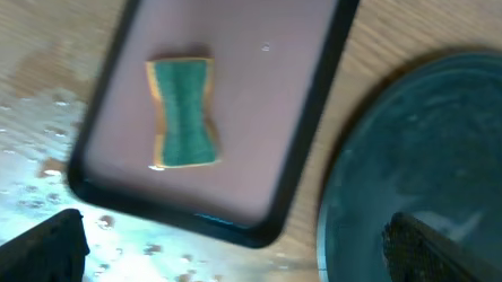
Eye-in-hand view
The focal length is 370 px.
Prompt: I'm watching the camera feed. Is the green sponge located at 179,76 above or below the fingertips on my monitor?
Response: above

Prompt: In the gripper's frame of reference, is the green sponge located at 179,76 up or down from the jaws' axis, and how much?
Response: down 1.7in

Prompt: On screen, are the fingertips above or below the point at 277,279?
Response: above

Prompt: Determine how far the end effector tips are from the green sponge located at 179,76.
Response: 8.7in

